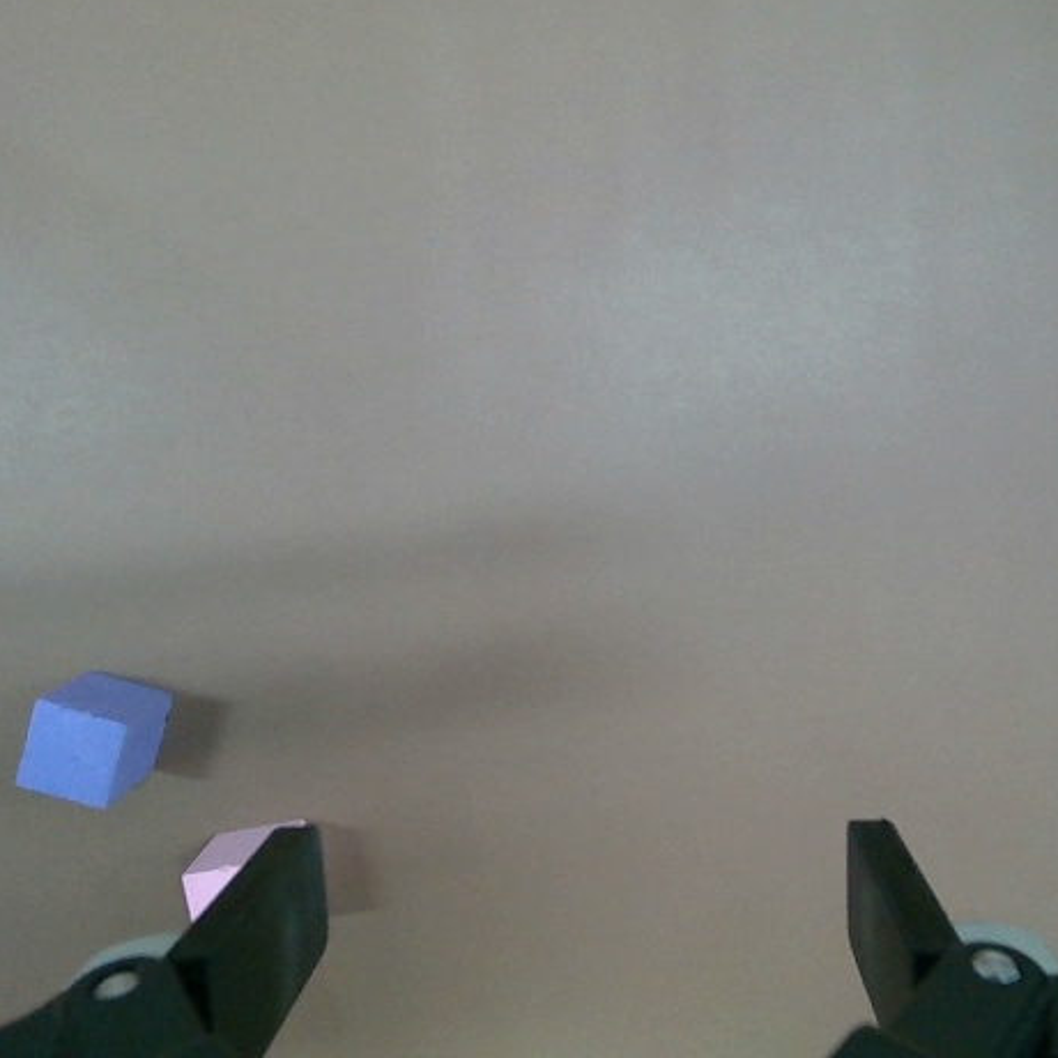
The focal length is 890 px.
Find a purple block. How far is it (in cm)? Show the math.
Location: (97, 739)
Edge pixels: (31, 721), (157, 757)
Apparent span = sqrt((157 - 31)^2 + (757 - 721)^2) = 131 px
True span: about 8.0 cm
Depth = focal length * true span / apparent span = 890 * 8.0 / 131 = 54.4 cm
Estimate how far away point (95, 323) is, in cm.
58.1
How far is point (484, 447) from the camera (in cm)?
60.3
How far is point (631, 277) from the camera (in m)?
0.59
